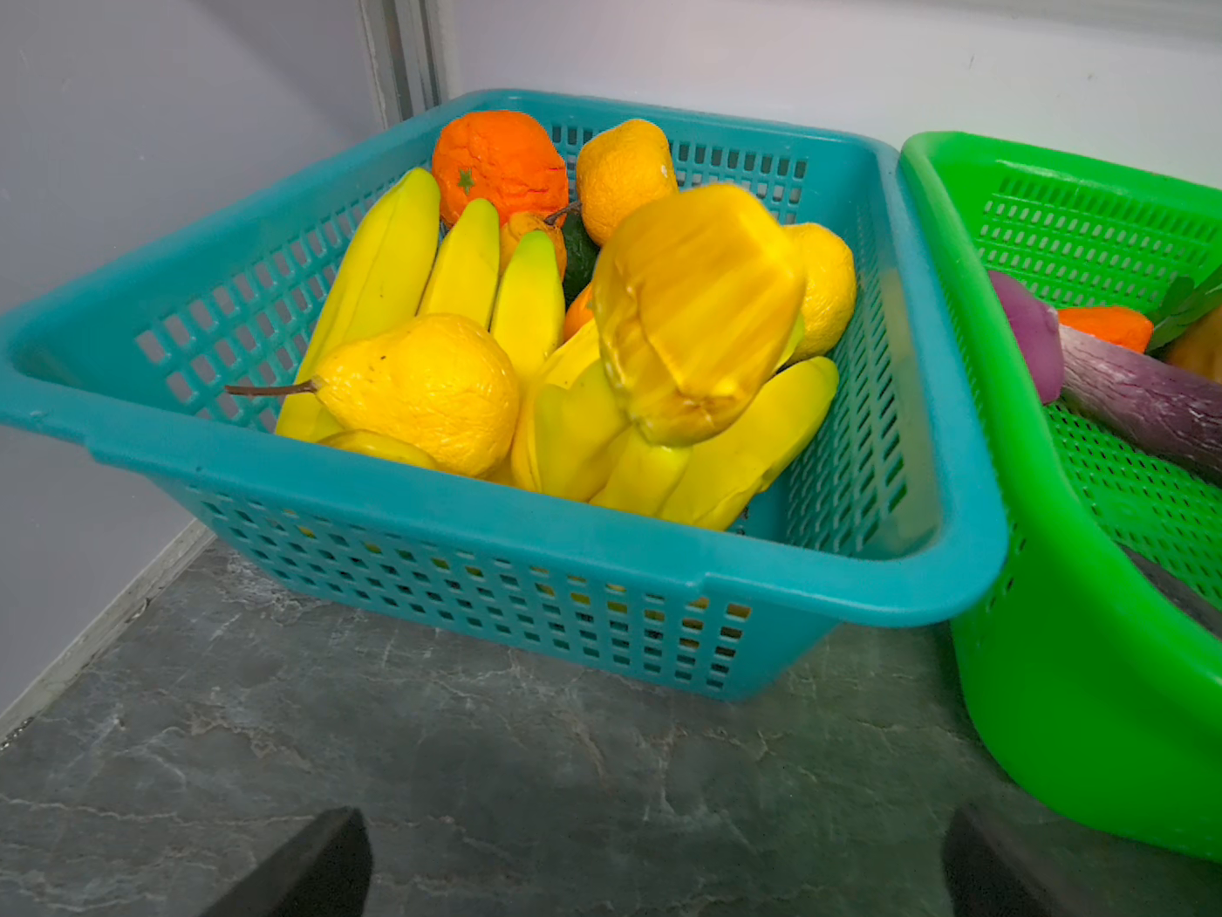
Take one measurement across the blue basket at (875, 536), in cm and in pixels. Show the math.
Physical size ≈ 25.8 cm
Edges: (29, 305), (985, 446)
Size in the image = √((985 − 29)² + (446 − 305)²) = 966 px
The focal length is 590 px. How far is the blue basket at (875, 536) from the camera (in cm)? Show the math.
Distance = focal length × physical size / size in the image = 590 × 25.8 / 966 = 15.8 cm
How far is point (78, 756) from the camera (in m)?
0.18
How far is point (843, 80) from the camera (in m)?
0.35
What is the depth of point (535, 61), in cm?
37.9
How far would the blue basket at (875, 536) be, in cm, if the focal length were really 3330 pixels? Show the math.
Distance = focal length × physical size / size in the image = 3330 × 25.8 / 966 = 88.9 cm
